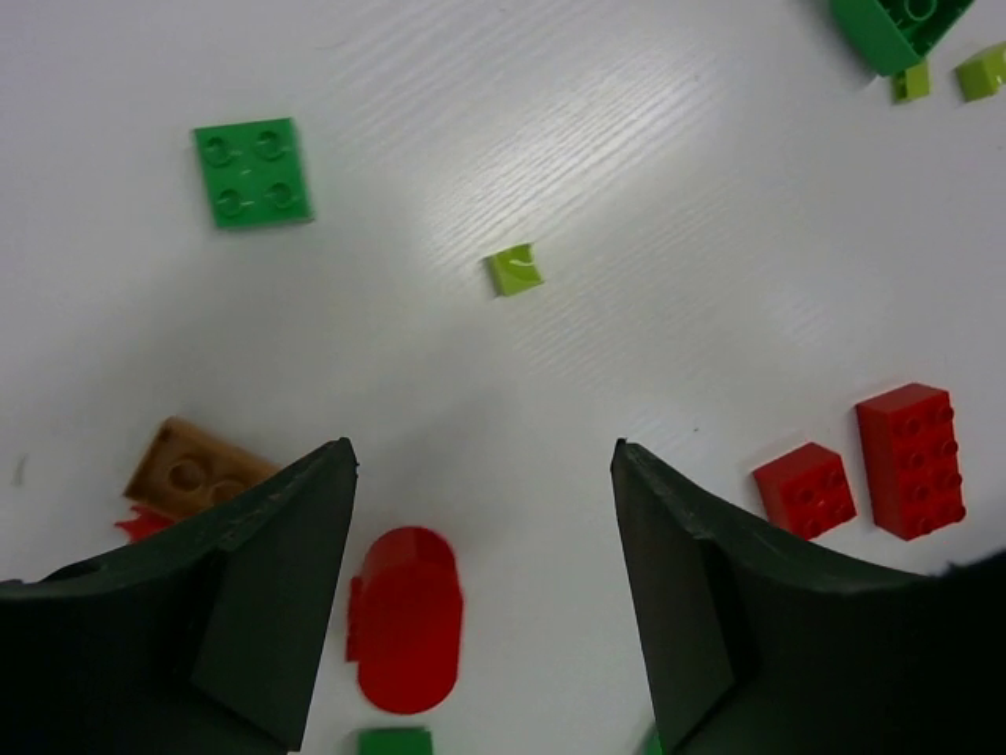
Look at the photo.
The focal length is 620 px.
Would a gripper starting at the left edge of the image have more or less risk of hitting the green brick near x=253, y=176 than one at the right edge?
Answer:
more
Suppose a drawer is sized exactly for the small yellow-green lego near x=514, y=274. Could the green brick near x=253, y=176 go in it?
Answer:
no
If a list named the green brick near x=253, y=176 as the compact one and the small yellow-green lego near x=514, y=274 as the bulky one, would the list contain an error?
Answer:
yes
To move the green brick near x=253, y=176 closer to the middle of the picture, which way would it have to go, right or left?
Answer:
right
